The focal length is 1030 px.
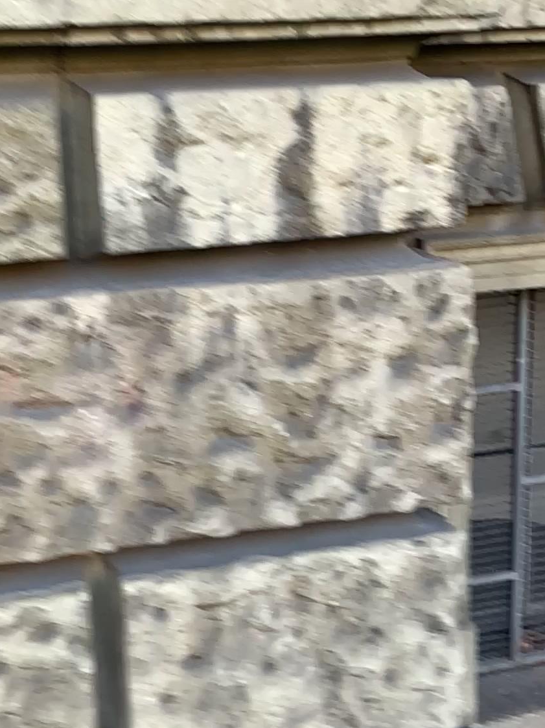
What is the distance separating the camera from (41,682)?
1.77 metres

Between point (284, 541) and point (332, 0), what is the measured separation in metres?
0.93

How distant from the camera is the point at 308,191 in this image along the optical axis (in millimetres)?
1715

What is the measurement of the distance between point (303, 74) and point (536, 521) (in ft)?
4.58

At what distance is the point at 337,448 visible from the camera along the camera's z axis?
184 centimetres

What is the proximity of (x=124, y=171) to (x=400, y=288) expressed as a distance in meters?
0.52

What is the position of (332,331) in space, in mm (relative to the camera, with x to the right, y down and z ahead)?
(103, -55, 1779)

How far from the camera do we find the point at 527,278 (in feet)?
7.58

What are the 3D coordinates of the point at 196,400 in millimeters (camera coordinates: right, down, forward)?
(-128, 61, 1741)

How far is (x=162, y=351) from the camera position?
170 cm

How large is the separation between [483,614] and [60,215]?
5.17 feet

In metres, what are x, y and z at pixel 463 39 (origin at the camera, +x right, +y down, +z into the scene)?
(0.37, -0.63, 2.02)

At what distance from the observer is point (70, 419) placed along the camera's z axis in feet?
5.51

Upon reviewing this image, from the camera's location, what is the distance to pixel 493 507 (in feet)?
8.49

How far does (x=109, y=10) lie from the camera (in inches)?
60.0

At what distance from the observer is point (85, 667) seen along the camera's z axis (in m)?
1.80
